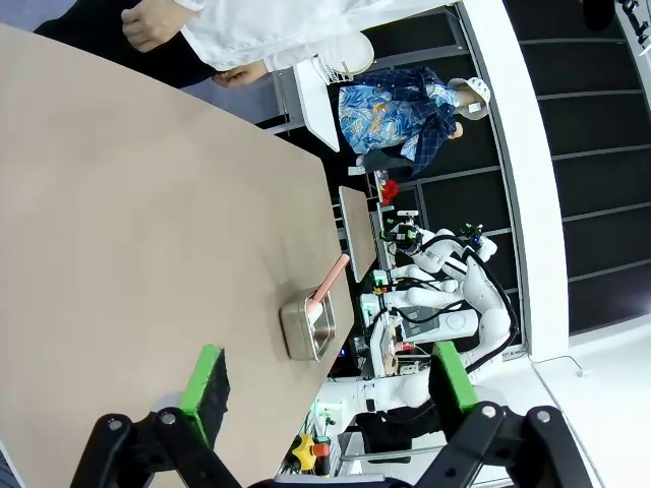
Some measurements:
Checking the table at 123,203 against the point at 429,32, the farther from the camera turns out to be the point at 429,32.
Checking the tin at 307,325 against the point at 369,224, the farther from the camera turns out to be the point at 369,224.
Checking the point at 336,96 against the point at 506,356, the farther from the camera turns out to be the point at 506,356.
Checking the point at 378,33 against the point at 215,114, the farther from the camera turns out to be the point at 378,33.
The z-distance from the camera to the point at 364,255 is 2.46 metres.
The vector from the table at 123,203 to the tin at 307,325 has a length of 0.40 metres.
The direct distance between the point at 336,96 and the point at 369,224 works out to 1.19 metres.
